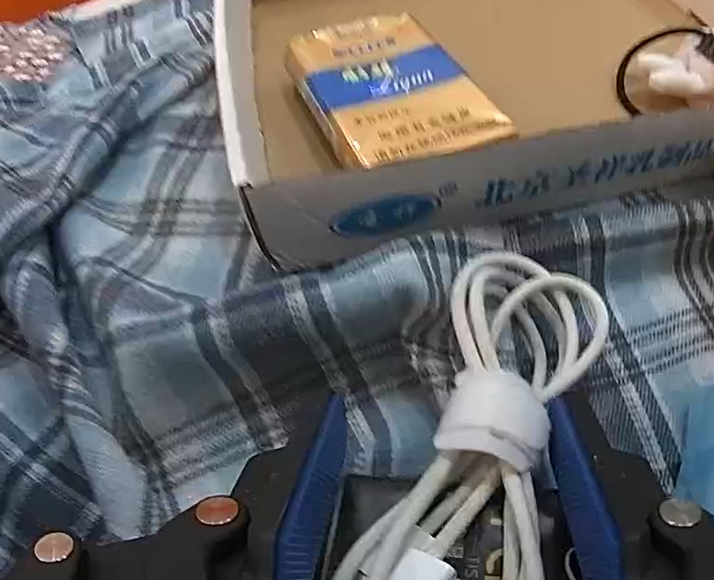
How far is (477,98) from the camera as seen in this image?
178mm

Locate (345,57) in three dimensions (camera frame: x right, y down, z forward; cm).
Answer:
(-0.6, -8.4, 19.5)

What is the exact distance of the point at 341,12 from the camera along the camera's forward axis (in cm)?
24.9

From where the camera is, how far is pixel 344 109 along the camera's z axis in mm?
178

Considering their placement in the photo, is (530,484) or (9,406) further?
(9,406)

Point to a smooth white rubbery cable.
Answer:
(499, 455)

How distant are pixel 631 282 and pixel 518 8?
0.162 metres

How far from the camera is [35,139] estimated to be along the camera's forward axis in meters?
0.204

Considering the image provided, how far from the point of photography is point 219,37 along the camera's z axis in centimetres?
17.5

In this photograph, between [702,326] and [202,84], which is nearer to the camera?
[702,326]

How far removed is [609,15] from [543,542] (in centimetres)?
25.2

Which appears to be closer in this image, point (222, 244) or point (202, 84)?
point (222, 244)

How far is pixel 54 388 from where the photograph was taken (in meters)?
0.133

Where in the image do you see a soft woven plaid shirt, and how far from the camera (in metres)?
(11, 289), 0.152 metres

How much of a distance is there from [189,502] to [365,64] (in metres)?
0.154

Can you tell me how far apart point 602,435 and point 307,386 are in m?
0.079

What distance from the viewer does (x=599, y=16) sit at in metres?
0.240

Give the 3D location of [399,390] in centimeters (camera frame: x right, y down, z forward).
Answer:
(1.1, 2.6, 14.5)

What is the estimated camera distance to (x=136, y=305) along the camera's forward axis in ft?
0.490
